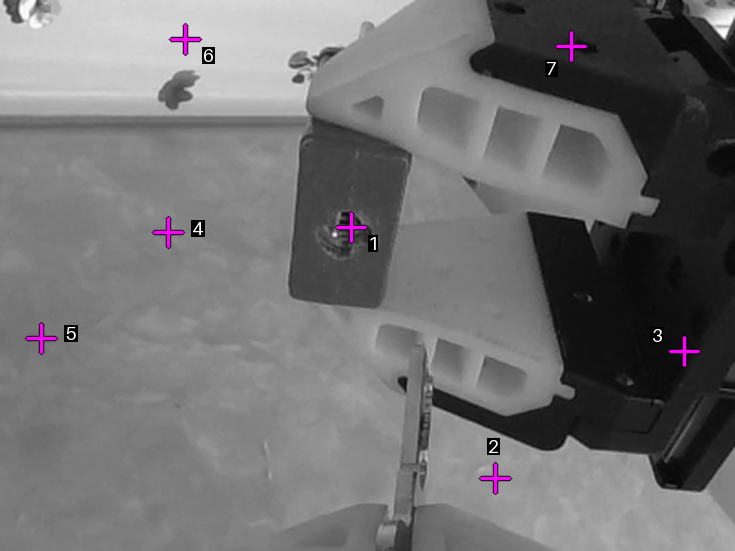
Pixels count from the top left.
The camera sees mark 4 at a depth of 21.5 inches.
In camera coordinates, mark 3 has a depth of 5.4 inches.
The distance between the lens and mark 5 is 17.4 inches.
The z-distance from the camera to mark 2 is 20.3 inches.
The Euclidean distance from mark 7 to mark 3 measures 2.5 inches.
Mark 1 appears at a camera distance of 5.5 inches.
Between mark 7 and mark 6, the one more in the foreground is mark 7.
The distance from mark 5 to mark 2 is 12.6 inches.
